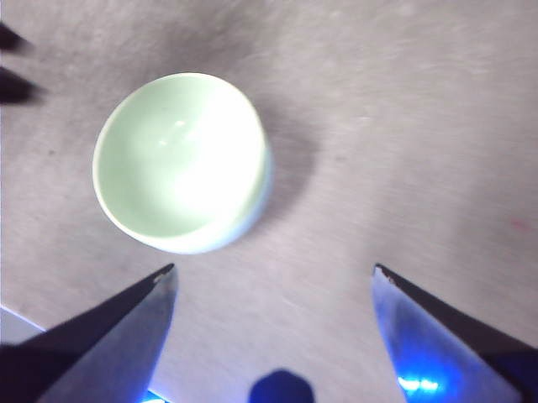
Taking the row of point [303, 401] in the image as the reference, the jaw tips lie above it.
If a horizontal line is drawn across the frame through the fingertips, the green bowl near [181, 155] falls above it.
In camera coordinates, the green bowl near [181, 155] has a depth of 36.2 cm.
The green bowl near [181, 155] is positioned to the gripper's left.
